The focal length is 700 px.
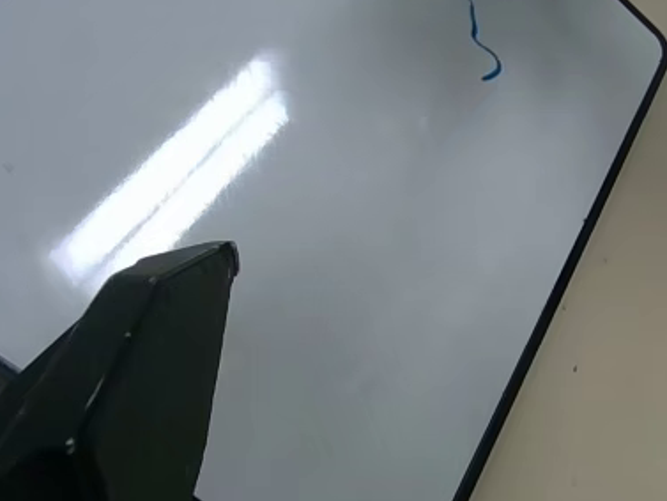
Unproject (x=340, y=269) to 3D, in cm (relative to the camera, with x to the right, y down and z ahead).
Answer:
(0.2, 0.6, 21.9)

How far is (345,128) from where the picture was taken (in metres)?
0.234

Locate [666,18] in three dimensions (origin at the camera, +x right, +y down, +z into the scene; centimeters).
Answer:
(15.8, -11.0, 31.0)

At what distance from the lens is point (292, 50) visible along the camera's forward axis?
234 mm

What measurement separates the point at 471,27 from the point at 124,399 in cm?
23.7

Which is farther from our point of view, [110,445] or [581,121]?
[581,121]

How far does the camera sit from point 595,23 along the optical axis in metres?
0.297

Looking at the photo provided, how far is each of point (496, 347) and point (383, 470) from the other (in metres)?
0.058

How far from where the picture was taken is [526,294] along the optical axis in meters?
0.245

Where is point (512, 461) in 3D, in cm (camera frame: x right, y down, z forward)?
(5.6, 6.6, 21.8)

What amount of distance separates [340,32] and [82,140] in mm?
97

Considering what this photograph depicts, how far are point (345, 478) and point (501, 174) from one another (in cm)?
12.3

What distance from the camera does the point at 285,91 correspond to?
22.8 cm

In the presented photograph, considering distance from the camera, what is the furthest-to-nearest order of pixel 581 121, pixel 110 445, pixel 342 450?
pixel 581 121
pixel 342 450
pixel 110 445

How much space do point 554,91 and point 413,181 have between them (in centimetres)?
8.5

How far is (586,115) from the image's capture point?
0.279 metres

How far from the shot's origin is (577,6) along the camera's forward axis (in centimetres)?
29.6

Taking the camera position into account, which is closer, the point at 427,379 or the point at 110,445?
the point at 110,445

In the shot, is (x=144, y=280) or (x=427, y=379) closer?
(x=144, y=280)

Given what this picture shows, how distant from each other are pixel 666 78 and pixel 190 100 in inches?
8.19

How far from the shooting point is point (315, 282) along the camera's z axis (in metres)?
0.215

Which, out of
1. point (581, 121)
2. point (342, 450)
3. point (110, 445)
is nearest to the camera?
point (110, 445)

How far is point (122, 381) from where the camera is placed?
0.068 meters
